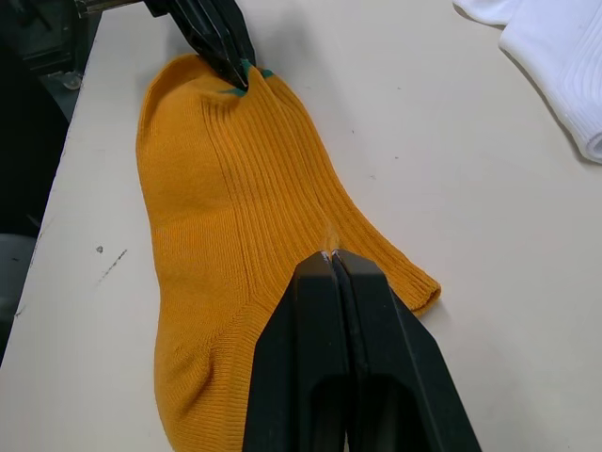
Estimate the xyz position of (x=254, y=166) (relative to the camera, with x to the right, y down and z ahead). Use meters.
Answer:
(-0.021, -0.027, 0.169)

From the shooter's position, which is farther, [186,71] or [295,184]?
[186,71]

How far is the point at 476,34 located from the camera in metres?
0.231

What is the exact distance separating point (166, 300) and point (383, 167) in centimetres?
11.4

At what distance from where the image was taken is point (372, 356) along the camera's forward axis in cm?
5.9

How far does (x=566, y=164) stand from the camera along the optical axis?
0.560ft

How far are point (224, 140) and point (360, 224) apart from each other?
7.9 cm

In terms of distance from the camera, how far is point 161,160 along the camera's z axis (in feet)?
0.573

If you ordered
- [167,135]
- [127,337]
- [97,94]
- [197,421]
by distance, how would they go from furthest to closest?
[97,94] > [167,135] > [127,337] > [197,421]

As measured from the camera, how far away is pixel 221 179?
0.166m

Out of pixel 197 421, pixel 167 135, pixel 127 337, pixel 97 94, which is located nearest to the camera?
pixel 197 421

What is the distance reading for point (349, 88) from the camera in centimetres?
21.1

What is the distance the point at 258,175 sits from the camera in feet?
0.546

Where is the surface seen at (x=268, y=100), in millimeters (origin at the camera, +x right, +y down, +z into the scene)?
(-16, -64, 189)

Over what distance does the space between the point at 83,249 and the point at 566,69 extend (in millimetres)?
260

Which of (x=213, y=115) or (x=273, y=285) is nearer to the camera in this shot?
(x=273, y=285)

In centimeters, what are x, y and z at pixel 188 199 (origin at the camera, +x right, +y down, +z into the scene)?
(-5.0, -1.1, 16.5)

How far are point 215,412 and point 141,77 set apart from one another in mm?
217

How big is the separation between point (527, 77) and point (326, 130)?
11.9 cm

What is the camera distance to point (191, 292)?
141 mm

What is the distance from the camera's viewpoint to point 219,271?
14.3cm

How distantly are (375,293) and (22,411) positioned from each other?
0.476ft
